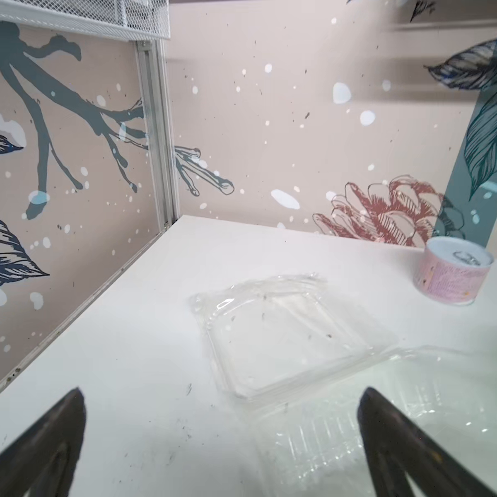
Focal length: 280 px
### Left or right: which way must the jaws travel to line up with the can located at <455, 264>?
Right

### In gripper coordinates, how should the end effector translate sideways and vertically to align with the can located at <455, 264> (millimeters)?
Right by 307 millimeters and down by 100 millimeters

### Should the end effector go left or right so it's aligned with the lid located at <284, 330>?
Right

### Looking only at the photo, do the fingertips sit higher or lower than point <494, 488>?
Higher

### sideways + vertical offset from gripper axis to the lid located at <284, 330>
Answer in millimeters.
Right by 81 millimeters and down by 165 millimeters

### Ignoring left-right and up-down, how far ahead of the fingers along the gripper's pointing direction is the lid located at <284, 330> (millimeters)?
Approx. 207 millimeters

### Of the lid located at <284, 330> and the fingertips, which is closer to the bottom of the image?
The fingertips

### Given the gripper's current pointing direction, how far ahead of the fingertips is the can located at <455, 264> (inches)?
Approx. 9.9 inches

